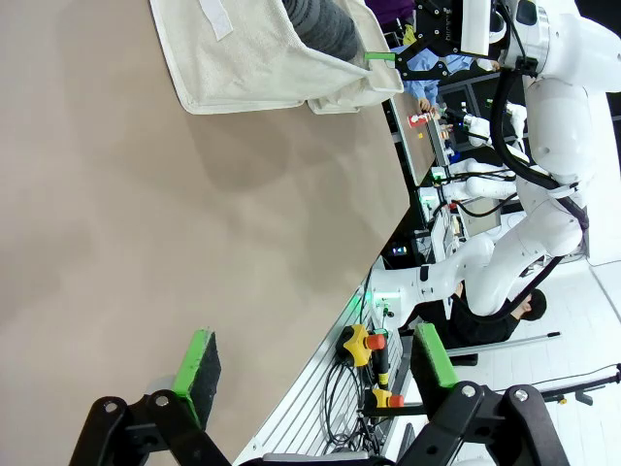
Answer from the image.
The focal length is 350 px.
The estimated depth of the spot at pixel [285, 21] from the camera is 25 centimeters.
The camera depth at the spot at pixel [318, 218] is 54 centimeters.
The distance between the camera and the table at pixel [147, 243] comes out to 27 centimeters.
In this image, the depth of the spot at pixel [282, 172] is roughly 47 centimeters.
